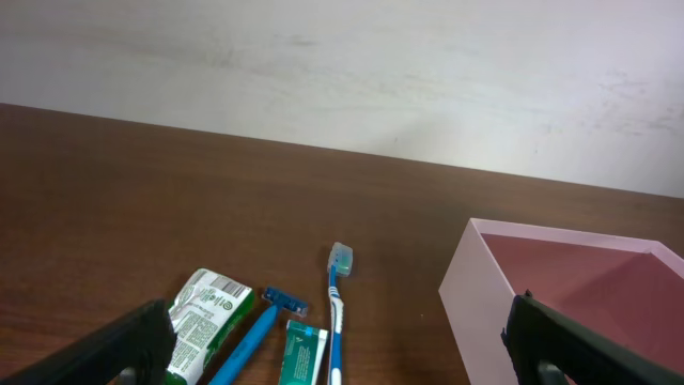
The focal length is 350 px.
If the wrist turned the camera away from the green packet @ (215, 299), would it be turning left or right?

Right

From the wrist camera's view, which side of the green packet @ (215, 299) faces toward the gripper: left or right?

Right

